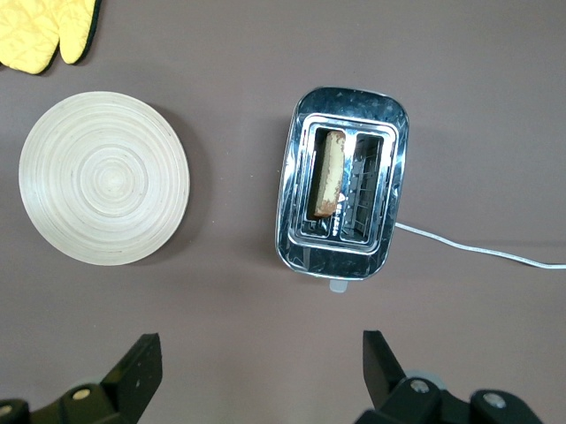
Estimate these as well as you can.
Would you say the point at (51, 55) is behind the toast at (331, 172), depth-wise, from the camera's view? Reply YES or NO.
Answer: YES
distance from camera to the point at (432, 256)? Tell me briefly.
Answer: Around 24.5 inches.
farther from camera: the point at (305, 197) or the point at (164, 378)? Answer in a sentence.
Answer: The point at (164, 378) is more distant.
